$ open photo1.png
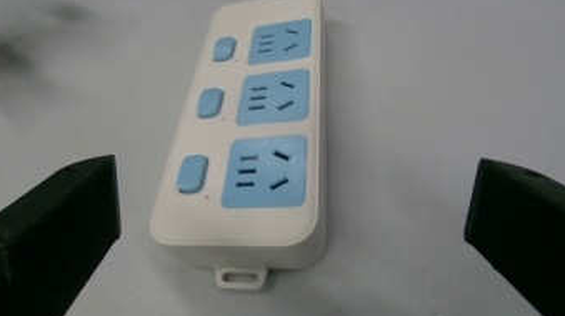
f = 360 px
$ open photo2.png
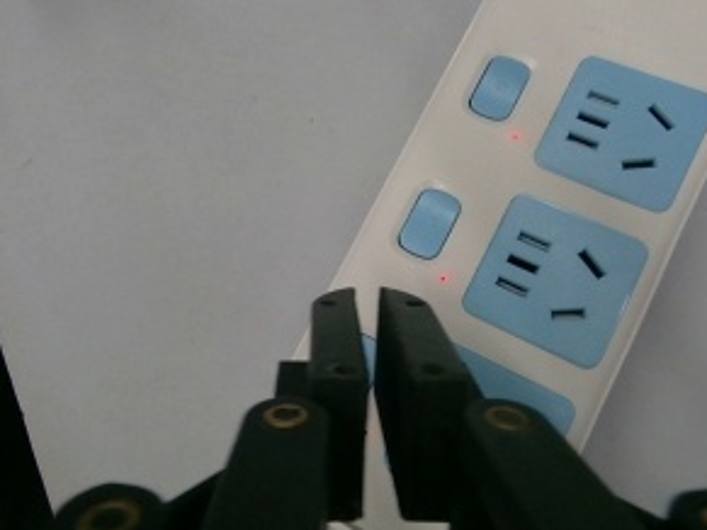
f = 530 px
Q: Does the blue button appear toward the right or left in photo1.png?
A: left
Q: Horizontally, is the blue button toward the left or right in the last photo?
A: right
